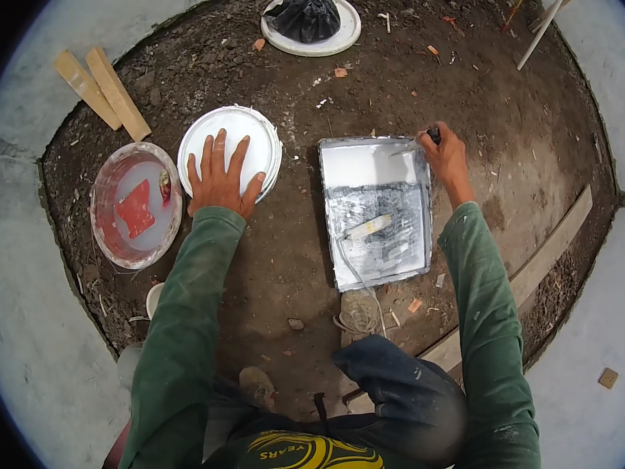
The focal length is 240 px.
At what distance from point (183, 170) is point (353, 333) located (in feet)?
1.677

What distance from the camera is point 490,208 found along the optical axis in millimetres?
646

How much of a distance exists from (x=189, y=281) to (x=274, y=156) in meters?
0.238

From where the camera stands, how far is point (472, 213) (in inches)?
12.21

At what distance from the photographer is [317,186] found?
58.9cm

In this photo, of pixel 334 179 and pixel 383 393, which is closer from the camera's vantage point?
pixel 383 393

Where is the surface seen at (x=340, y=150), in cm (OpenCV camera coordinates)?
(6.7, -20.5, 56.3)

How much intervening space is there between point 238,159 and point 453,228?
0.360m

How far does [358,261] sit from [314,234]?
127mm

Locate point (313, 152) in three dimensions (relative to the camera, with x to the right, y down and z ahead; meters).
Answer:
(0.000, -0.204, 0.580)

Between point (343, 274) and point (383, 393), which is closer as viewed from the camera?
point (383, 393)

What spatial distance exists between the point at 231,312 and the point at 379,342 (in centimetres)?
38.5

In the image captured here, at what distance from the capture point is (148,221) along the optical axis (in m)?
0.452

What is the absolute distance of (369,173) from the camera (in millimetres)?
572

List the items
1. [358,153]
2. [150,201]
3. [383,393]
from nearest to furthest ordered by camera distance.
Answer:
[383,393]
[150,201]
[358,153]

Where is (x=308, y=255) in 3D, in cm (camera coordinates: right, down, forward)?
(-1.1, 5.2, 59.5)

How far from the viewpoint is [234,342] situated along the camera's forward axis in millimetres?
602

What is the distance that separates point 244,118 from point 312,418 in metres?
0.894

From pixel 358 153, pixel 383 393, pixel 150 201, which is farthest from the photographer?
pixel 358 153

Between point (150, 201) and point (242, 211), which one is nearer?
point (242, 211)

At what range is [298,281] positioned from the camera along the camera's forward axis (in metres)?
0.599

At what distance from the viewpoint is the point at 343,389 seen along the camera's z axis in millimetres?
658

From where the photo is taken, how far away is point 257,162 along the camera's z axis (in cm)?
38.4
